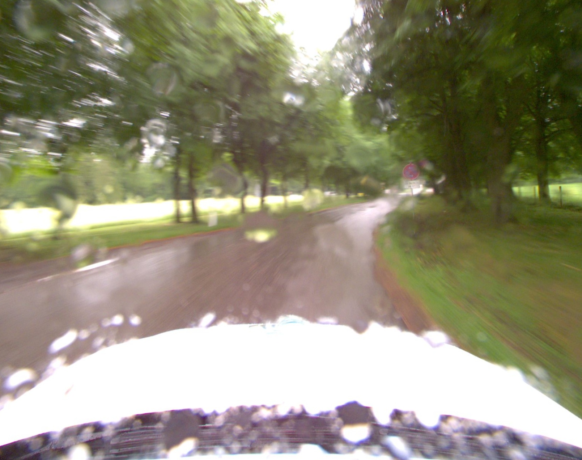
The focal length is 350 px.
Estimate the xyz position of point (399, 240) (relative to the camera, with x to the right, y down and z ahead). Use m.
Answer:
(3.44, 0.28, 11.68)

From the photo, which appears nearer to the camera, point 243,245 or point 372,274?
point 372,274

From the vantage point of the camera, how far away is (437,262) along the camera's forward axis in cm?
926

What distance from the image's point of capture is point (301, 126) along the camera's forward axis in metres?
24.3

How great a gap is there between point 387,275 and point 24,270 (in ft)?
24.0

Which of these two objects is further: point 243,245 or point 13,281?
point 243,245

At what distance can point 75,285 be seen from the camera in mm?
5618

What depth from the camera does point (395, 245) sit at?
32.2 feet

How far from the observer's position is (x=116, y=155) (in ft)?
59.1

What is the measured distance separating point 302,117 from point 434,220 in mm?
9692

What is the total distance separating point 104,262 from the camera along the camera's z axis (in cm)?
776

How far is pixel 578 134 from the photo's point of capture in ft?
51.3

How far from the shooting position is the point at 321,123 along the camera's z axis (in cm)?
2628

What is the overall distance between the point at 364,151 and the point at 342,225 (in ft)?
121

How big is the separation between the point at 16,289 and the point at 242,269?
3724 mm

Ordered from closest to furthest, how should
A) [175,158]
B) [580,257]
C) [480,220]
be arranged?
[580,257] < [480,220] < [175,158]

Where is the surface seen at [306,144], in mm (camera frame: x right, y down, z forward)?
(1331, -7594, 31097)

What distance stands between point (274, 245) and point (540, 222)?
11.4 meters

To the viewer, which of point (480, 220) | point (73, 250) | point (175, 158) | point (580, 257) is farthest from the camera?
point (175, 158)

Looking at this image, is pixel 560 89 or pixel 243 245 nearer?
pixel 243 245

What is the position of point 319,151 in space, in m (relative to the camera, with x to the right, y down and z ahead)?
(2.72, -7.73, 34.51)

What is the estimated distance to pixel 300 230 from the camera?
1310 cm

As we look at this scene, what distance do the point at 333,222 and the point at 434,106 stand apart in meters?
12.1
